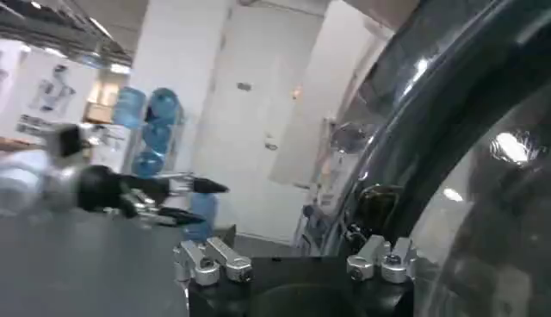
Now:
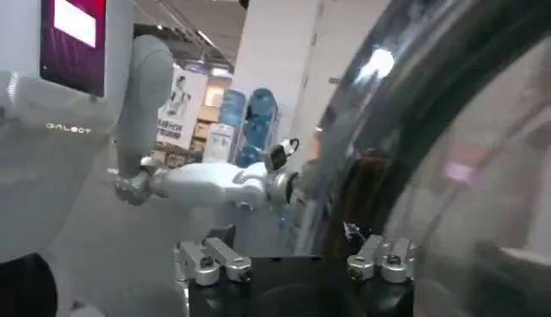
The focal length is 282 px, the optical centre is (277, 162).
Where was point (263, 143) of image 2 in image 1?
[164, 148]
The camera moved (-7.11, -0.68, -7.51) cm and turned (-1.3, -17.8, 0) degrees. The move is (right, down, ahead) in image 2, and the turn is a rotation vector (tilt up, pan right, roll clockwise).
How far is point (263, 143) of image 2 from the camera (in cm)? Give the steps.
In image 1: (164, 148)
Lens distortion: small
Without the rotation = (164, 148) rotated by (1.3, 17.8, 0) degrees = (257, 143)
Disparity in x = 257 − 263 = -6 px, too small to triangulate
Depth by eye ≈ 386.6 cm
